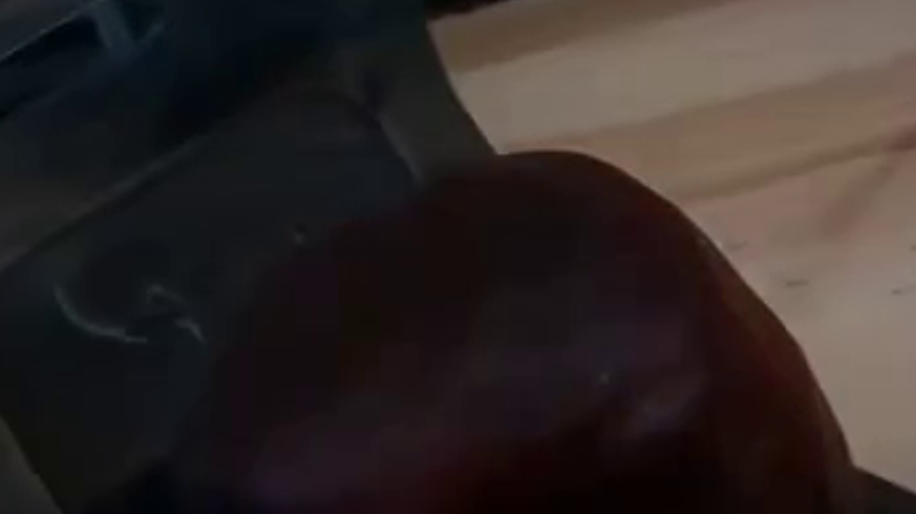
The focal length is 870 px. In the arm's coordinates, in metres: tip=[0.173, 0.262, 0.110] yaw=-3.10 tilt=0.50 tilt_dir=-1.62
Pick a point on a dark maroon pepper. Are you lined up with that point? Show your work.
Dark maroon pepper: at (531, 462)
Going straight down, the gripper lands at: (509, 473)
Error right in the picture ≈ -0.004 m
Error up in the picture ≈ 0.002 m
Picture right, in the arm's axes = (cos(yaw), sin(yaw)) = (cos(-3.10), sin(-3.10)) = (-0.999, -0.042)
Picture up, in the arm's axes = (-sin(yaw), cos(yaw)) = (0.042, -0.999)
Move = error right × picture right + error up × picture up = -0.004 × (-0.999, -0.042) + 0.002 × (0.042, -0.999) = (0.004, -0.002) m
New position = tip + move = (0.173, 0.262) + (0.004, -0.002) = (0.177, 0.260) m
Distance to move = √(0.004² + (-0.002)²) = 0.004 m
Lined up (within 0.02 m)? 0.004 < 0.02, so yes
